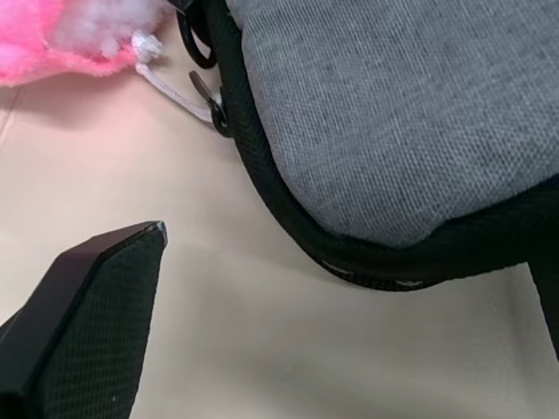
The depth at the point at 292,114 is 10 cm.
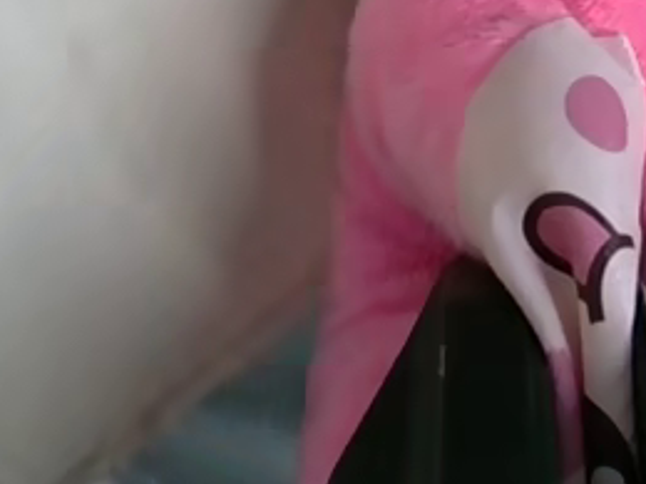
The depth at the point at 398,224 is 9 cm.
